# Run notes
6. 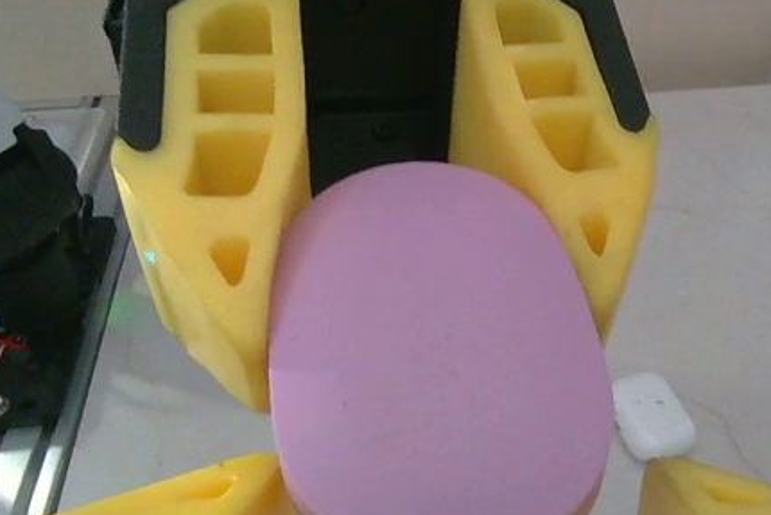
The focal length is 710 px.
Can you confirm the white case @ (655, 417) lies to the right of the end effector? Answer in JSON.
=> {"answer": true}
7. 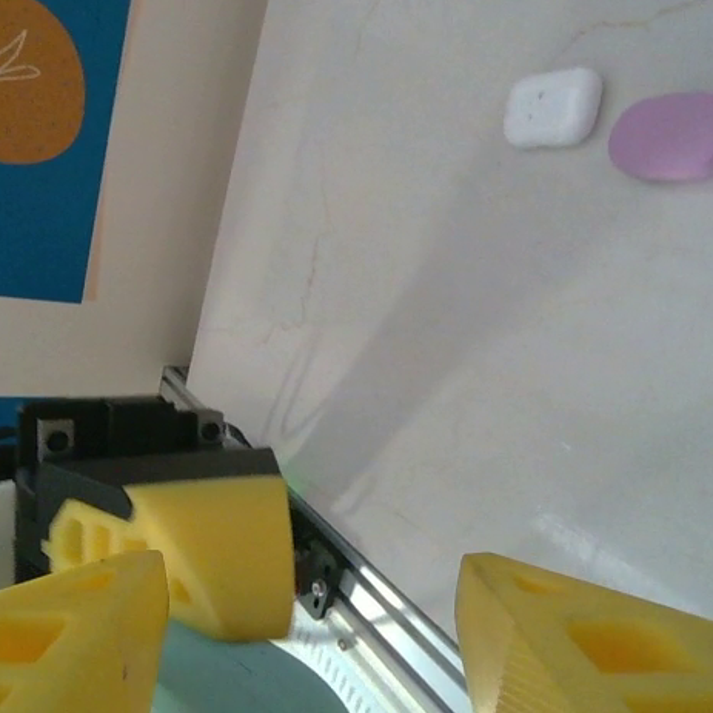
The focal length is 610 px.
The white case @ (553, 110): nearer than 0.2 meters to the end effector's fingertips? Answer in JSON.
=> {"answer": false}
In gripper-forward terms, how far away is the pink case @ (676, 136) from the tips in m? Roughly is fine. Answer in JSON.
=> {"answer_m": 0.25}
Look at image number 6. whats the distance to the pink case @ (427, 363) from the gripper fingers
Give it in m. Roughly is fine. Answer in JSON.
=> {"answer_m": 0.02}
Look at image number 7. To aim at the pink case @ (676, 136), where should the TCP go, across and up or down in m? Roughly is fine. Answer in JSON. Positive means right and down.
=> {"right_m": 0.18, "down_m": -0.04}
